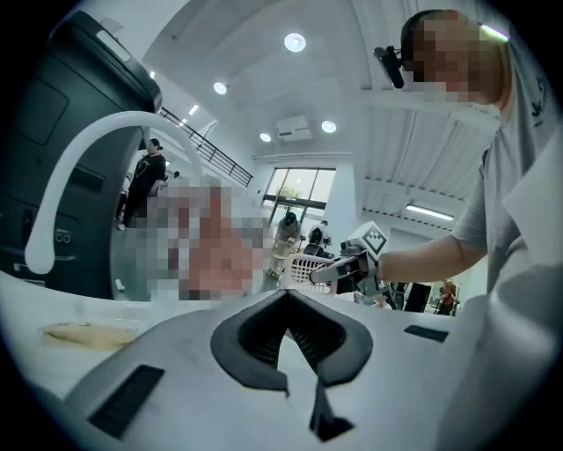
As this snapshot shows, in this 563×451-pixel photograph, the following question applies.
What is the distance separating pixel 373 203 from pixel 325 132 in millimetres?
3503

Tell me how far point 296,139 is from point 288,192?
255.1 cm

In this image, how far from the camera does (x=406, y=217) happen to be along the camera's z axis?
337.1 cm

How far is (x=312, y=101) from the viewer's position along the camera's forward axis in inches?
144.61

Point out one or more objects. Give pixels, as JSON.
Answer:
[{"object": "dish", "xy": [304, 269]}, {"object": "faucet", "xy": [64, 175]}]

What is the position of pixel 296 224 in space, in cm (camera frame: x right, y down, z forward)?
(20.5, 4.2, 248.7)

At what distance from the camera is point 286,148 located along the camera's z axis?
632.5 cm

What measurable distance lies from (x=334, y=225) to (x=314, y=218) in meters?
1.041

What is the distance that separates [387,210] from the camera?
3.556 meters

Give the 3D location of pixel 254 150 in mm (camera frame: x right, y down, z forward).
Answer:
(-1869, -4285, 7268)

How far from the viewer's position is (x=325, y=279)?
25.5cm

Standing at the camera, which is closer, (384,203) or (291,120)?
(384,203)

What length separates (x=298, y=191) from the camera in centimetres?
627.0

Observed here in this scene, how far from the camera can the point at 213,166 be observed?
5.280 m

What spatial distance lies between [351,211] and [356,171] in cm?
258.9

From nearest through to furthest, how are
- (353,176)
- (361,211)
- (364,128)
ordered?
(364,128) < (361,211) < (353,176)

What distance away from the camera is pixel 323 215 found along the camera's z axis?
4984 millimetres

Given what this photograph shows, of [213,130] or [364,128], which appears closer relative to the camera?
[364,128]
